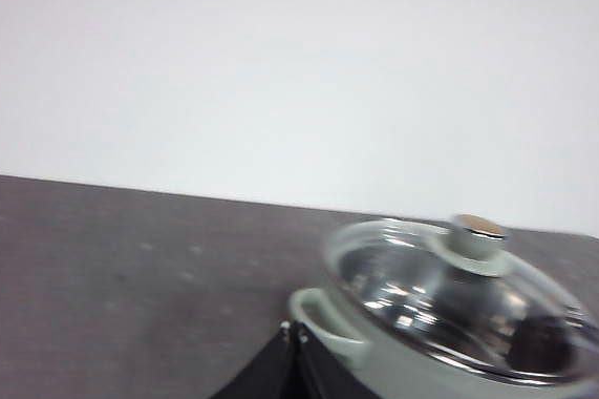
<question>One statement says the pot seen at (439, 318) is right of the image centre; another says it is left. Which should be rejected, the first or the second?</question>
<answer>the second</answer>
<question>If the camera pans steadily, which direction, right or left, makes the lid drop out of view soonest?</question>
<answer>left</answer>
<question>Hooking the lid and towing it rightward across the picture would take it which way, away from the centre or toward the centre?</question>
<answer>away from the centre</answer>
